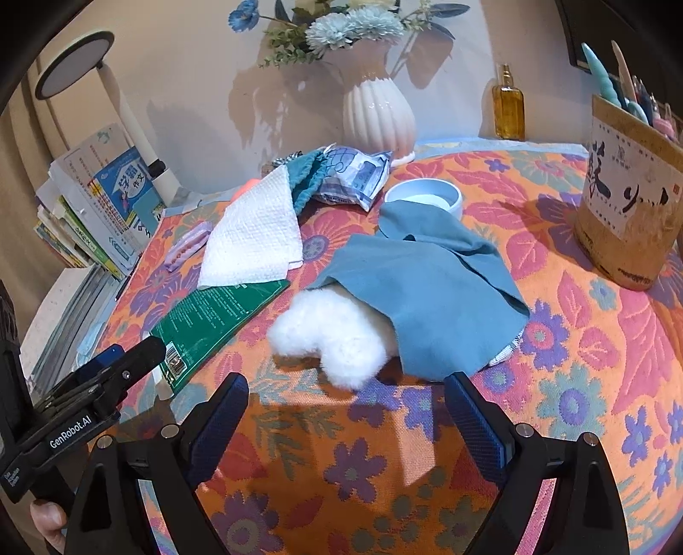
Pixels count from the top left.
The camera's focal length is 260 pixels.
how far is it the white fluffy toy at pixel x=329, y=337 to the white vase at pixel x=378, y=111 10.4 in
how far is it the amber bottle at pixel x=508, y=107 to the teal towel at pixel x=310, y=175 13.2 in
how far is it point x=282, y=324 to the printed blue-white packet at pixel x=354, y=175 6.9 in
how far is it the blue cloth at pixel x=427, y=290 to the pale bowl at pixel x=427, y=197 6.0 in
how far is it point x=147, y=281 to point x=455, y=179 16.7 in
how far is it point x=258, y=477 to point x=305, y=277 5.8 in
